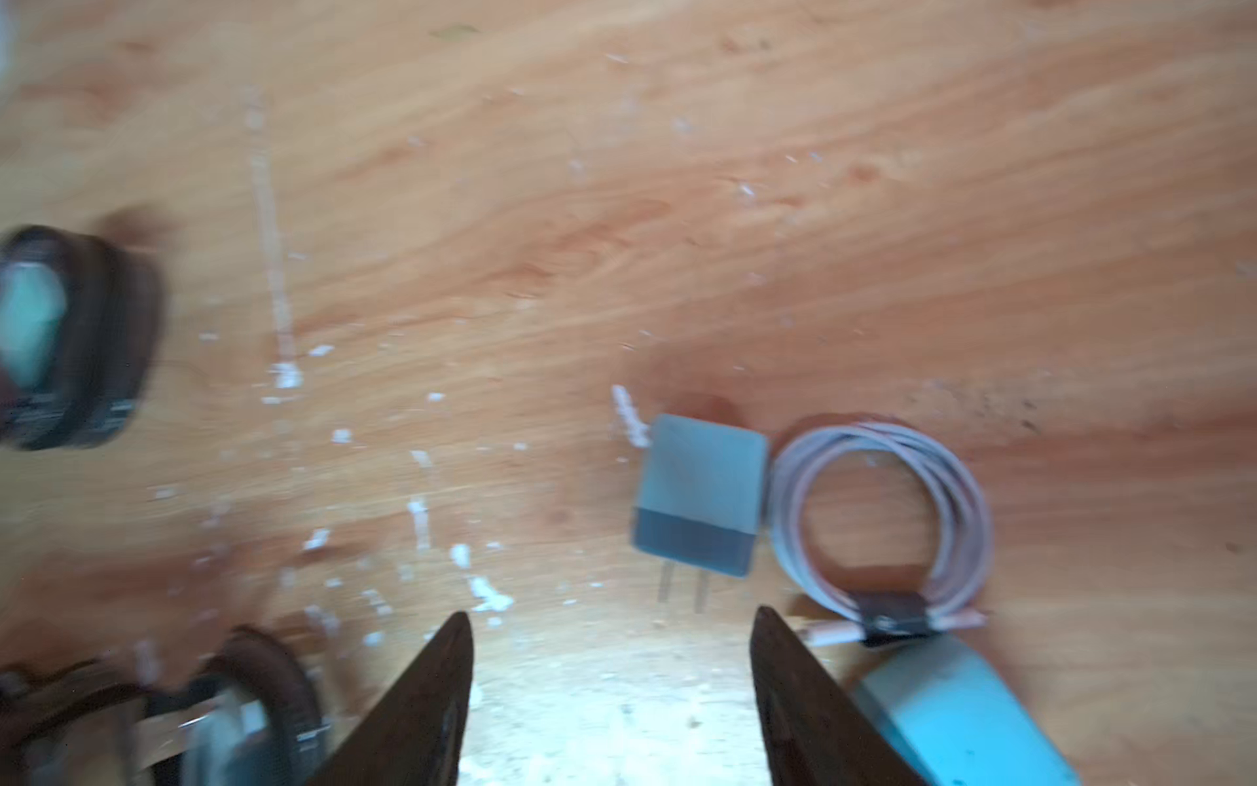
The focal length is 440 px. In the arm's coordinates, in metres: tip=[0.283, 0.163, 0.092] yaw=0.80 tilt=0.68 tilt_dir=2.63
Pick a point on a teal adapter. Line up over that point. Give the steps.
Teal adapter: pixel (699, 504)
Going straight down, the gripper lands at: (658, 562)
Gap right in the picture ≈ 0.017 m
Gap up in the picture ≈ 0.023 m
Picture right, in the arm's axes = (cos(yaw), sin(yaw)) = (cos(0.80), sin(0.80)) = (0.697, 0.717)
Picture up, in the arm's axes = (-sin(yaw), cos(yaw)) = (-0.717, 0.697)
Move = gap right × picture right + gap up × picture up = 0.017 × (0.697, 0.717) + 0.023 × (-0.717, 0.697) = (-0.005, 0.028) m
Target = tip + move = (0.283, 0.163) + (-0.005, 0.028) = (0.278, 0.191) m
Distance to move = √((-0.005)² + 0.028²) = 0.028 m
Lined up before the move (within 0.02 m)? 0.028 ≥ 0.02, so no
